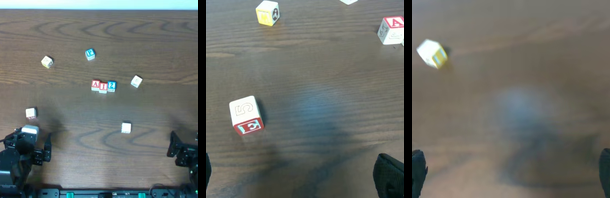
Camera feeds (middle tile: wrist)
end effector to the block at x=392, y=27 axial: 21.4 cm
in-hand camera vertical offset from the gripper axis to the block at x=392, y=27: 5.2 cm up
